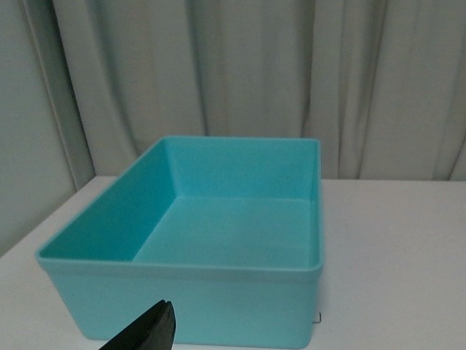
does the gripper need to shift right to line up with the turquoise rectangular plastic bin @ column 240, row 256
no

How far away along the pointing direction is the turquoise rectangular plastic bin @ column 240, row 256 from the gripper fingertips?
Something like 336 mm.

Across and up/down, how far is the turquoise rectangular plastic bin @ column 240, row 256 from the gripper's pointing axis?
Move the gripper 70 mm left and 219 mm down.

